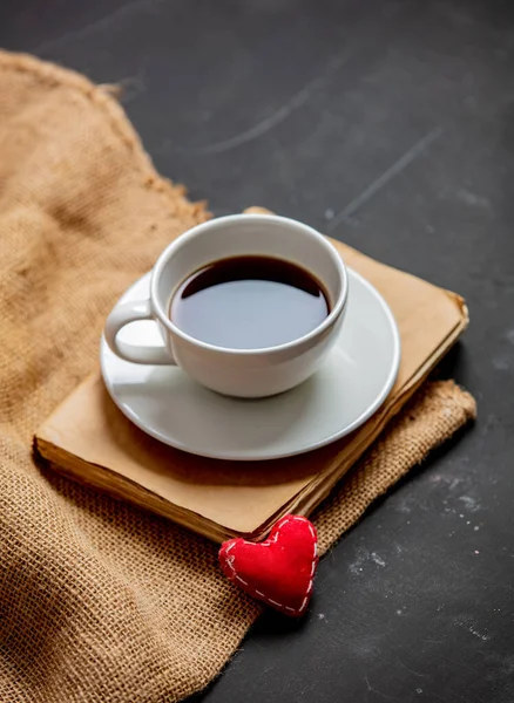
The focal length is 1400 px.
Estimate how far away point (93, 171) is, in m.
0.836
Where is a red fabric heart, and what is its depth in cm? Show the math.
Location: (276, 565)
Endpoints: (223, 572), (317, 558)
Apparent size = sqrt((317 - 223)**2 + (572 - 558)**2) = 95 px
Actual size ~ 4.5 cm
Distance from the camera = focal length * actual size / apparent size = 1400 * 4.5 / 95 = 66.3 cm
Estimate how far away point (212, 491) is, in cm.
67.8
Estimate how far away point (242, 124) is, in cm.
90.1
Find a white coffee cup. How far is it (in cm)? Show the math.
Location: (224, 360)
Endpoints: (109, 346), (344, 271)
Apparent size = sqrt((344 - 109)**2 + (346 - 271)**2) = 247 px
Actual size ~ 12.1 cm
Distance from the camera = focal length * actual size / apparent size = 1400 * 12.1 / 247 = 68.6 cm
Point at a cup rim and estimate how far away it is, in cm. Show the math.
Location: (235, 220)
Endpoints: (150, 281), (347, 284)
Apparent size = sqrt((347 - 150)**2 + (284 - 281)**2) = 197 px
Actual size ~ 9.7 cm
Distance from the camera = focal length * actual size / apparent size = 1400 * 9.7 / 197 = 68.9 cm
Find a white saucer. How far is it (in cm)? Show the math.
Location: (264, 416)
Endpoints: (121, 409), (396, 372)
Apparent size = sqrt((396 - 121)**2 + (409 - 372)**2) = 277 px
Actual size ~ 13.8 cm
Distance from the camera = focal length * actual size / apparent size = 1400 * 13.8 / 277 = 69.7 cm
